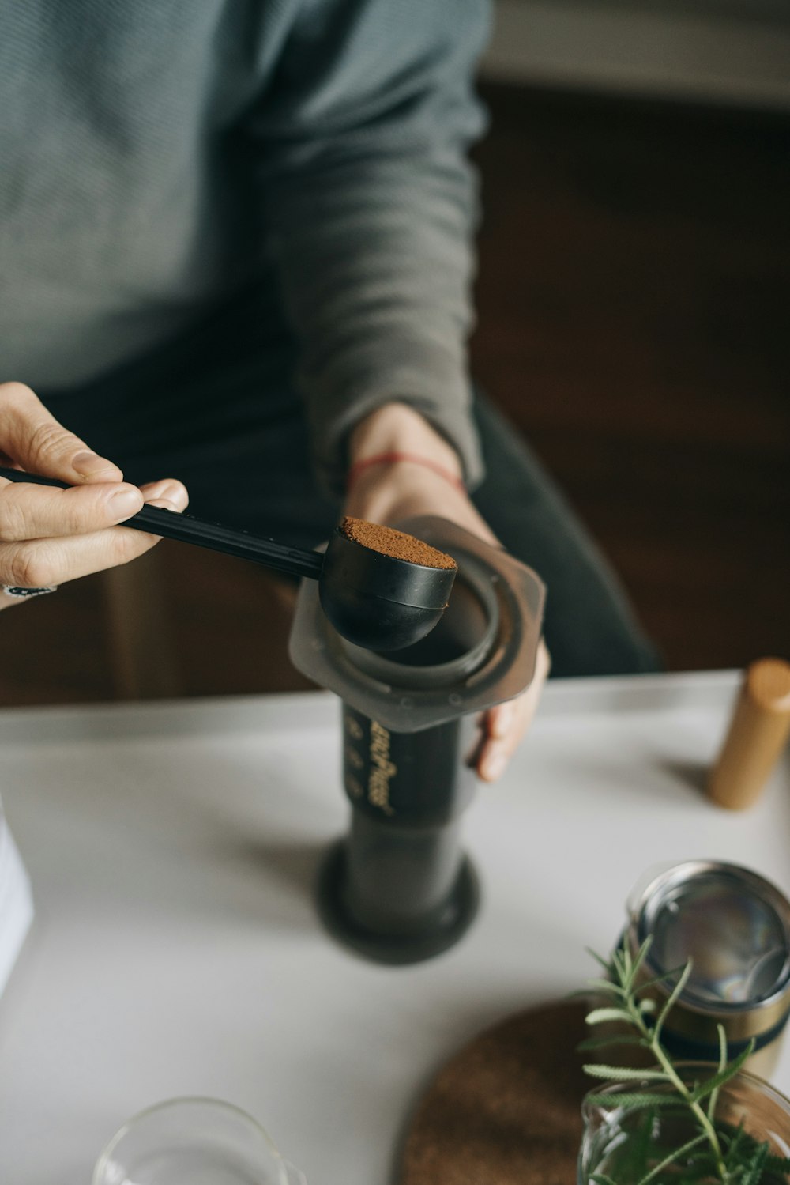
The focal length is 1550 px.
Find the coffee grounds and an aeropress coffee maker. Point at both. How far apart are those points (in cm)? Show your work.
Coffee grounds: pixel (394, 543), depth ≈ 58.2 cm
Aeropress coffee maker: pixel (418, 747), depth ≈ 61.1 cm
Offset in the image plane ≈ 8.0 cm
Depth offset = 61.1 - 58.2 = 2.9 cm
Straight-line distance = sqrt(offset in the image plane^2 + depth offset^2) = sqrt(8.0^2 + 2.9^2) = 8.5 cm
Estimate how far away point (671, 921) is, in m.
0.627
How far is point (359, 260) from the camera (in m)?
0.885
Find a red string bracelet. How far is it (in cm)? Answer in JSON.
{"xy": [401, 458], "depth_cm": 81.0}
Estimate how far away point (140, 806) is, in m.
0.763
